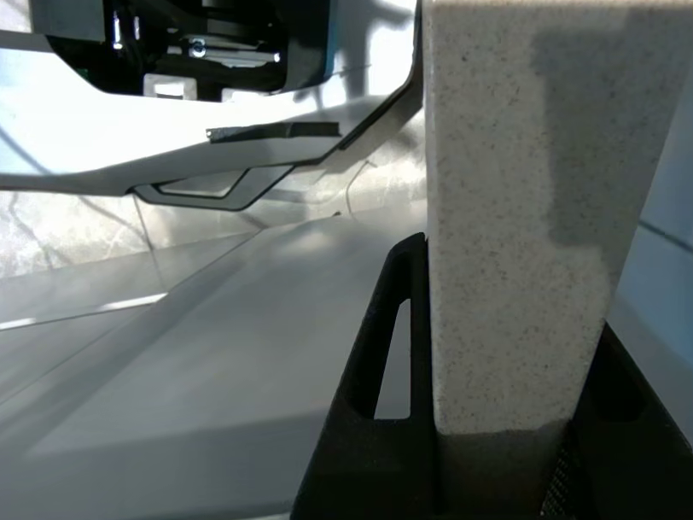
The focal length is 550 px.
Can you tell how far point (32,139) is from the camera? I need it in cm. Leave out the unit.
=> 71.8
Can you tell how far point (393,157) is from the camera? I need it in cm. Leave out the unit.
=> 92.3
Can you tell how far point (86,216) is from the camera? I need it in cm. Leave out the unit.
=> 102.5
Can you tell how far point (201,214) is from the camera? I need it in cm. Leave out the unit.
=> 100.9
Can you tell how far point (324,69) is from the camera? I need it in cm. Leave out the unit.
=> 65.8
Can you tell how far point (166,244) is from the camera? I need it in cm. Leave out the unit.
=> 103.0
